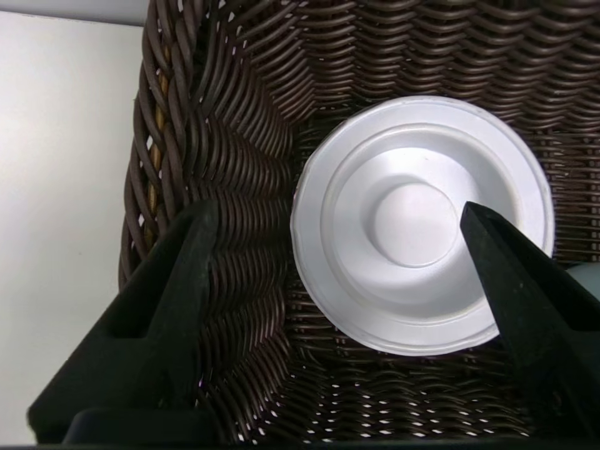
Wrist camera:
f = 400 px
How far does the camera sit from the white disc at (417, 221)? 179 mm
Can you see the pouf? no
What's the range from the camera to the surface at (443, 402)? 181 mm
Is the surface at (556, 209) nearer than 270 mm to the camera or not? yes
